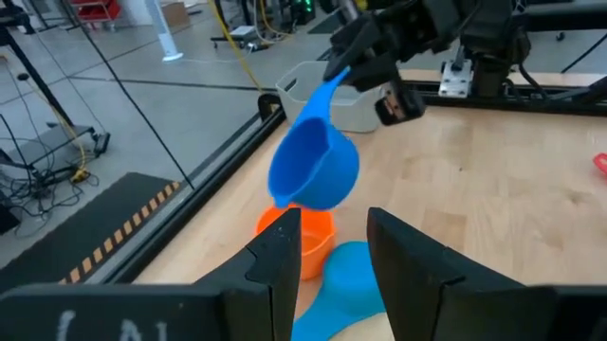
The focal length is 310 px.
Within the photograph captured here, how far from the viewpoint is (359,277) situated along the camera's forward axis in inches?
11.17

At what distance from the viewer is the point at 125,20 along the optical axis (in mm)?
5984

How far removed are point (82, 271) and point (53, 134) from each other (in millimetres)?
1656

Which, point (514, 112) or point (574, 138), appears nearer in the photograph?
point (574, 138)

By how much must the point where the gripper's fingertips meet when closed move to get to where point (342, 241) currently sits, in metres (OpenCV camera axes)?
(0.034, 0.061, 0.257)

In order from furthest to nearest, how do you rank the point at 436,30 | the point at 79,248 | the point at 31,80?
the point at 31,80
the point at 79,248
the point at 436,30

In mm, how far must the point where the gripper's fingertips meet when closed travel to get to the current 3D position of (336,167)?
142

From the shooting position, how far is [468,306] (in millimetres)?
52

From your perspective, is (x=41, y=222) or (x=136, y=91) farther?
(x=136, y=91)

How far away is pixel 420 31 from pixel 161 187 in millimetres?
1945

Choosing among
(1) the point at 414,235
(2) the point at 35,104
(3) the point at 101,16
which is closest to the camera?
(1) the point at 414,235

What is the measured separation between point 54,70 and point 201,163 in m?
3.917

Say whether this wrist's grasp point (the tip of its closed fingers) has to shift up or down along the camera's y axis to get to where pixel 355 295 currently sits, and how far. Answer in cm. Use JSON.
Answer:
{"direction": "down", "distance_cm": 9.2}

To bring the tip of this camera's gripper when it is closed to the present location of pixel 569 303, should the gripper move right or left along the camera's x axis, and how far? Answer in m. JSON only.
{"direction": "right", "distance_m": 0.020}

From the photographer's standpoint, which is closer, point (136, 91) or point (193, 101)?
point (193, 101)

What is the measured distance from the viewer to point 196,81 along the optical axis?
3428 mm

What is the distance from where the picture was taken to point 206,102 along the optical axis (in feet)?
9.628

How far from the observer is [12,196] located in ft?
6.668

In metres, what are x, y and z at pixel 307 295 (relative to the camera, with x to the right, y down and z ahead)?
(0.002, 0.126, 0.317)

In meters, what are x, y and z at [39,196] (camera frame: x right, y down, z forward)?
(-1.839, 0.159, 2.095)

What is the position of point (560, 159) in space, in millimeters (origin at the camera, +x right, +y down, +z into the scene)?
(353, -19, 421)

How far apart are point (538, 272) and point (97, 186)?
245.8 cm

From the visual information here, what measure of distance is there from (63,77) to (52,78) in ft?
0.381

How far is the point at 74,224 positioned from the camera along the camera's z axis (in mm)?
1784

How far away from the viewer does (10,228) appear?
1.875 meters

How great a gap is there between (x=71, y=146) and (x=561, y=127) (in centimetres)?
307.1

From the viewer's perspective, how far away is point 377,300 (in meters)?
0.286
